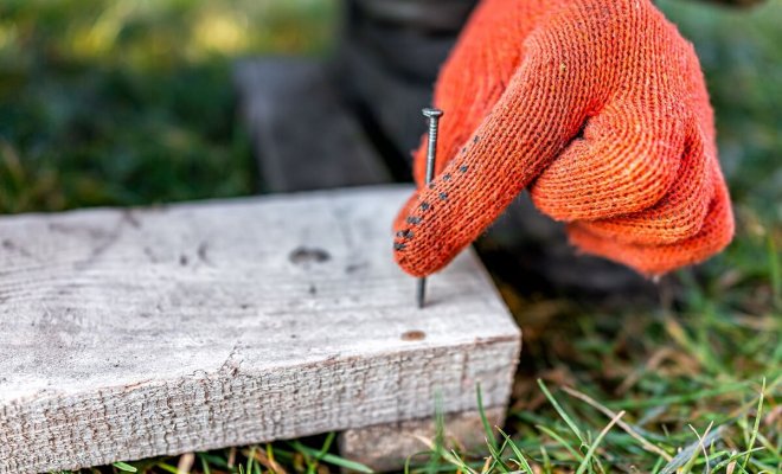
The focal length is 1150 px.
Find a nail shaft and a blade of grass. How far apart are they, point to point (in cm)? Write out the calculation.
Nail shaft: at (430, 174), depth ≈ 44.2 cm
Blade of grass: at (619, 422), depth ≈ 47.7 cm
Difference across the image ≈ 12.8 cm
Depth difference = 47.7 − 44.2 = 3.5 cm
Distance = √(difference across the image² + depth difference²) = √(12.8² + 3.5²) = 13.3 cm
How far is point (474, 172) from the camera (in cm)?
41.7
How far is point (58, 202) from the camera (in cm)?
62.2
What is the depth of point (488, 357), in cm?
46.7
